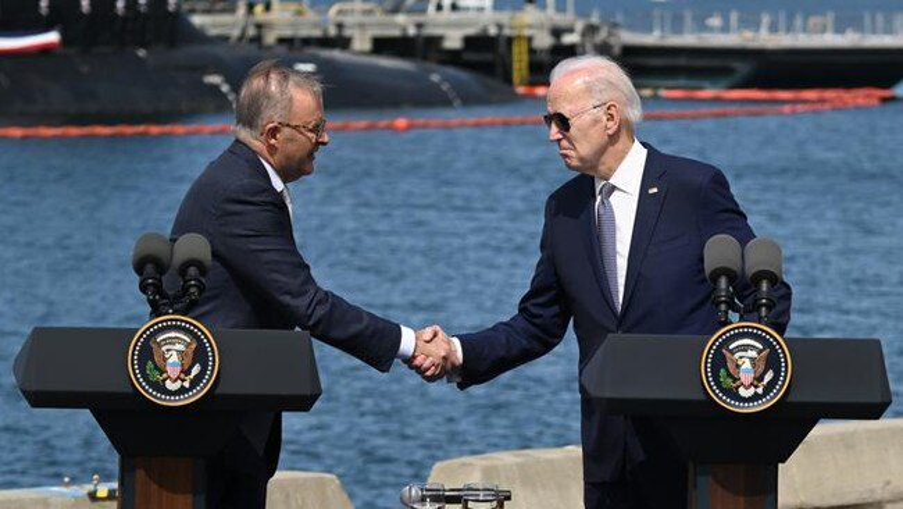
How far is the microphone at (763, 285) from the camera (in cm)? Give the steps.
Edge pixels: (763, 237), (763, 323)
Real size across the line of sight ≈ 23.9 cm
Size in pixels = 323 - 237 = 86 px
Focal length ≈ 3970 px
Depth = focal length × real size / size in pixels = 3970 × 23.9 / 86 = 1103.3 cm
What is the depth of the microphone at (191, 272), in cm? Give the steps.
Edge pixels: (187, 233), (187, 310)
Real size across the line of sight ≈ 21.9 cm
Size in pixels = 310 - 233 = 77 px
Depth = focal length × real size / size in pixels = 3970 × 21.9 / 77 = 1129.1 cm
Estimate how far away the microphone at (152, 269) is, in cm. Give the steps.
Edge pixels: (157, 232), (152, 315)
Real size across the line of sight ≈ 23.2 cm
Size in pixels = √((157 - 152)² + (315 - 232)²) = 83 px
Depth = focal length × real size / size in pixels = 3970 × 23.2 / 83 = 1109.7 cm
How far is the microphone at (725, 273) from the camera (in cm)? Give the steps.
Edge pixels: (723, 234), (723, 325)
Real size across the line of sight ≈ 25.5 cm
Size in pixels = 325 - 234 = 91 px
Depth = focal length × real size / size in pixels = 3970 × 25.5 / 91 = 1112.5 cm
